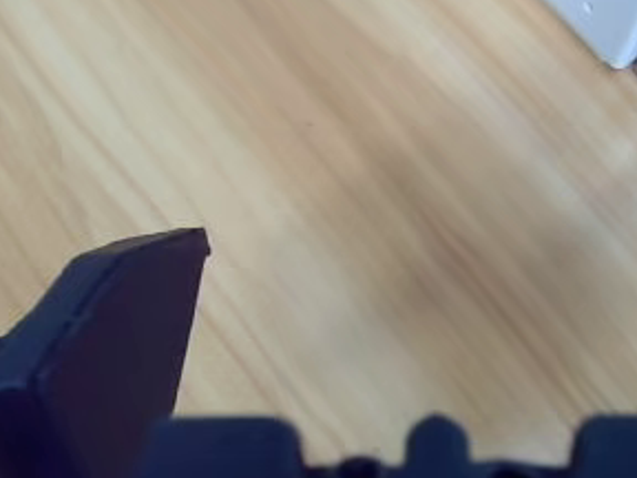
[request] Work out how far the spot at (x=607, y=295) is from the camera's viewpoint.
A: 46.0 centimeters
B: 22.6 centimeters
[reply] B
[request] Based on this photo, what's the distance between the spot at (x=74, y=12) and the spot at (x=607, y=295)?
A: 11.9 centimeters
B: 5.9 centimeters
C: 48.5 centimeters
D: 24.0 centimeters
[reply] D
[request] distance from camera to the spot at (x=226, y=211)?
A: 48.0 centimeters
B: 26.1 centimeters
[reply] B
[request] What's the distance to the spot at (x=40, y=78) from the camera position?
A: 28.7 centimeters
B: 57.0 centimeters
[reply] A
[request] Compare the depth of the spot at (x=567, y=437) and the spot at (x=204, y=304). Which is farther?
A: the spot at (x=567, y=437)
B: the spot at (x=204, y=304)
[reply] B
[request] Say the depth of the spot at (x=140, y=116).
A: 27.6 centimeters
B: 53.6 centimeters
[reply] A
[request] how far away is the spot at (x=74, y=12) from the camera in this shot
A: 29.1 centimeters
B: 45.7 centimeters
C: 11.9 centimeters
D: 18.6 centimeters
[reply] A
